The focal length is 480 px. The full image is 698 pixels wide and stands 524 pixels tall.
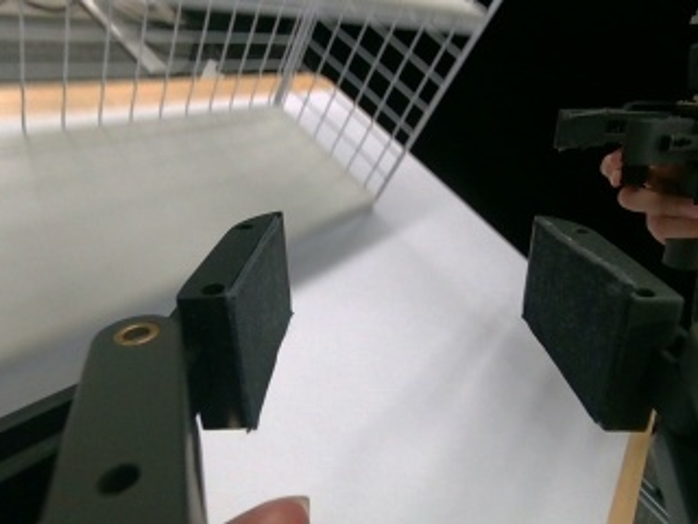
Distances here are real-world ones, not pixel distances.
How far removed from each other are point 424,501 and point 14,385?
0.760 feet

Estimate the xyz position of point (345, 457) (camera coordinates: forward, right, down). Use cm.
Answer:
(28.6, -0.2, 11.8)

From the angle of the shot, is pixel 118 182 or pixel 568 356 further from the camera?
pixel 118 182

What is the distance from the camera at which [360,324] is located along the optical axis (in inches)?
14.34

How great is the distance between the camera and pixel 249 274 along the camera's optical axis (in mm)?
87

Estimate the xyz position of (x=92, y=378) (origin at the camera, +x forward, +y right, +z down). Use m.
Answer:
(0.064, -0.034, 0.015)

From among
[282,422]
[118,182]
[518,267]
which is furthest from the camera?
[518,267]

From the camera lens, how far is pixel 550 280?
100 millimetres

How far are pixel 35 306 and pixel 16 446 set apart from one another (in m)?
0.224

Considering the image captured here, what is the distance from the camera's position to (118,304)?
10.91 inches

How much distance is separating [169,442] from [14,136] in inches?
13.90

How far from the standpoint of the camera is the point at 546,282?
103mm

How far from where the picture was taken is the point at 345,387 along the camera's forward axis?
320mm

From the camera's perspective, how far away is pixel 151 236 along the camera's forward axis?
317 mm

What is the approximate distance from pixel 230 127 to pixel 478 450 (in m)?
0.342

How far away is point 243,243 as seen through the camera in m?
0.097

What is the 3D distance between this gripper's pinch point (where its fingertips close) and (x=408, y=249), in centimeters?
35.3

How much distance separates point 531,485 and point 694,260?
199 mm

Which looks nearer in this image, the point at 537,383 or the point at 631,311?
the point at 631,311

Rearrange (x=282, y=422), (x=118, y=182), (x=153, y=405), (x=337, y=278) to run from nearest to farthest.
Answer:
1. (x=153, y=405)
2. (x=282, y=422)
3. (x=118, y=182)
4. (x=337, y=278)

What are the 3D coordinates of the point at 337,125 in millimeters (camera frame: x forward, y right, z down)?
(550, -13, -158)

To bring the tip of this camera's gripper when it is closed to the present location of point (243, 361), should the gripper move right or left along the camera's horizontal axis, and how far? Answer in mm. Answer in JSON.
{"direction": "left", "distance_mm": 29}

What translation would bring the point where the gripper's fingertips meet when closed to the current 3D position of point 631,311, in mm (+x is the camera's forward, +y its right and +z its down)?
(-33, 35, 13)

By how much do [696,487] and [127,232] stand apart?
12.49 inches

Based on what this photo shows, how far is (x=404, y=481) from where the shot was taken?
0.291 m

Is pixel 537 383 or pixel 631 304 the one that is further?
pixel 537 383

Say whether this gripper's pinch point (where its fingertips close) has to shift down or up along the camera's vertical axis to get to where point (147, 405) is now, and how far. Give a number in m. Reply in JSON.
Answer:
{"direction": "down", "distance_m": 0.022}
